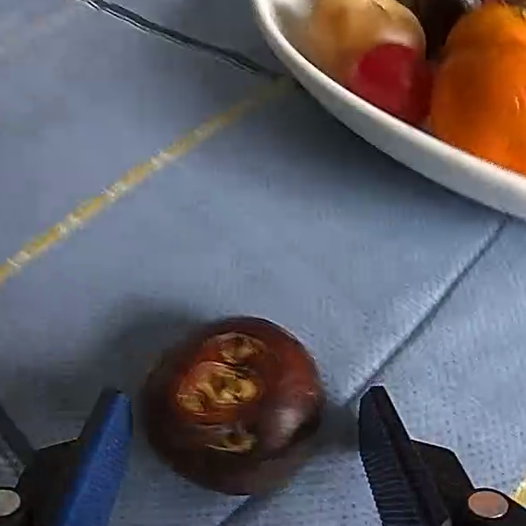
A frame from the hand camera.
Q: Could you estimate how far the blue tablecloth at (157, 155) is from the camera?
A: Approximately 0.196 meters.
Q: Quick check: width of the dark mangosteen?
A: Approximately 0.035 meters.
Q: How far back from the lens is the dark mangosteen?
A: Approximately 0.108 meters.
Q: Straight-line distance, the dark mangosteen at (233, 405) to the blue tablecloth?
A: Approximately 0.116 meters.
